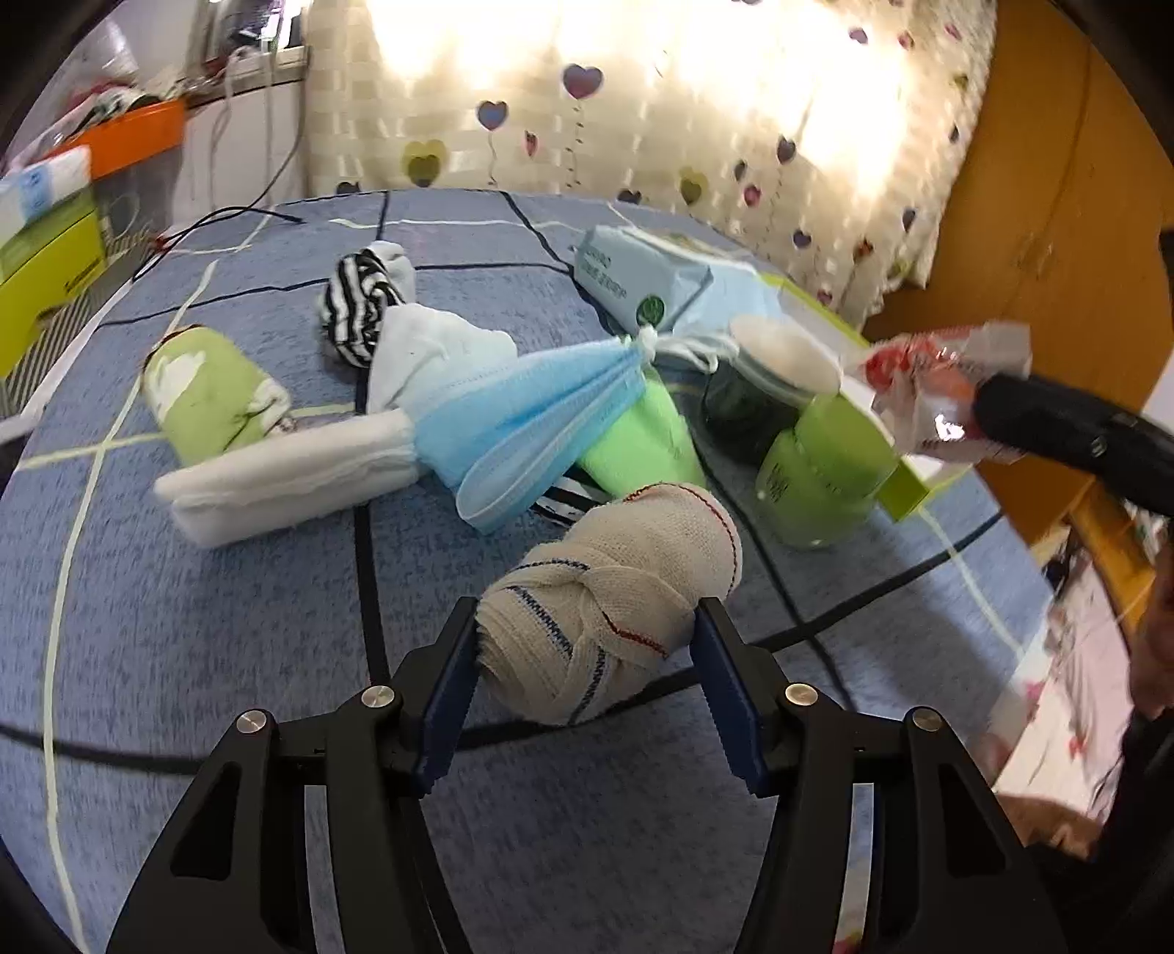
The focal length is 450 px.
Question: Would you mind estimating how wide the bandage roll is (meters)? Round it. Return JSON.
Answer: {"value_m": 0.04}

